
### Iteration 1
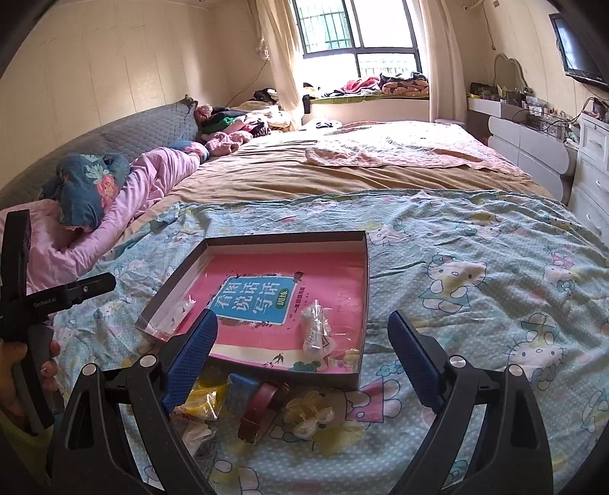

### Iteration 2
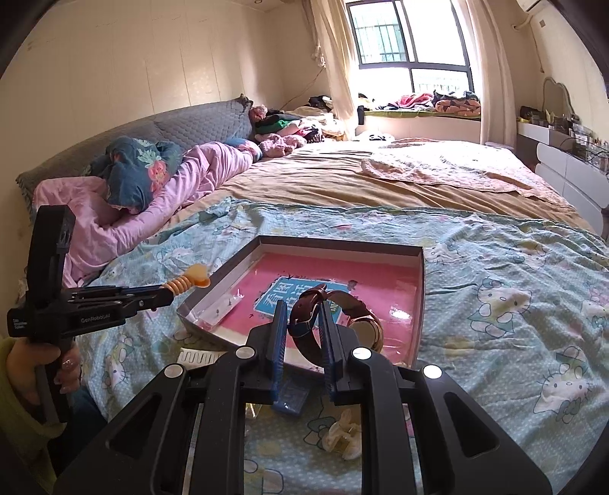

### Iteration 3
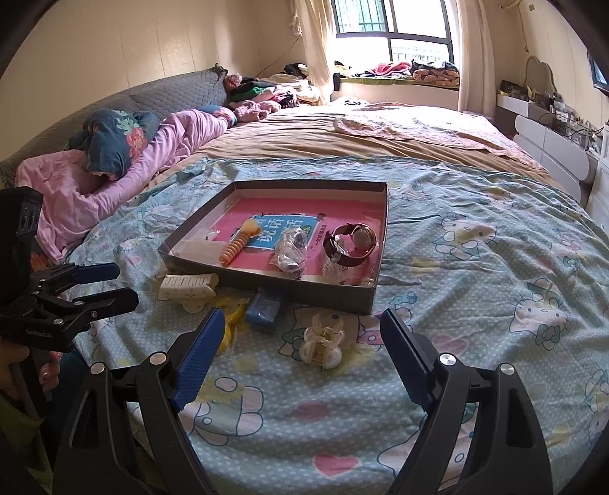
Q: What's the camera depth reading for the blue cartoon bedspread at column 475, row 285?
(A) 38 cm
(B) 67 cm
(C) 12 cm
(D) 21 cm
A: D
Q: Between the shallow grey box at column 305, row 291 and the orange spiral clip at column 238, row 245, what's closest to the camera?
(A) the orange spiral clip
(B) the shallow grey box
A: B
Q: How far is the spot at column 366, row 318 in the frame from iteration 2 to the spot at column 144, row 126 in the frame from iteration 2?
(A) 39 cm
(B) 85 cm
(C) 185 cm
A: C
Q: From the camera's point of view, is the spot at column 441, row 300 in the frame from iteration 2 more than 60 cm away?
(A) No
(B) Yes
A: A
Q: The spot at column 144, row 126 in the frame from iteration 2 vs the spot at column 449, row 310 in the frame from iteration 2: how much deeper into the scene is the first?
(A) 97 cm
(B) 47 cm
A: A
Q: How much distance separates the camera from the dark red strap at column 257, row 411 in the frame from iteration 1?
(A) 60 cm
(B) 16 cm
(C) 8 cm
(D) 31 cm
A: B
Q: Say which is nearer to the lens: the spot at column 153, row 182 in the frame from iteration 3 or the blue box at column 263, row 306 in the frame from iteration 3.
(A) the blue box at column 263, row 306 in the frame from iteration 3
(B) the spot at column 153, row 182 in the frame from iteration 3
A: A
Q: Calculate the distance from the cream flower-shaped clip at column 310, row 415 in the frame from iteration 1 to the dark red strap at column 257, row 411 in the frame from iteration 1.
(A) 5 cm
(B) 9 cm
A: A
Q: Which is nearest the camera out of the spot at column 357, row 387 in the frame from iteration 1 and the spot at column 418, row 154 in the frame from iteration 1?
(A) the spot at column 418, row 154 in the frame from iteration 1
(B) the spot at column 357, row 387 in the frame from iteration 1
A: B
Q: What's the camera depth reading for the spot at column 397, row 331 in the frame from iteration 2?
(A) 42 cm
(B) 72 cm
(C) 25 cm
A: C
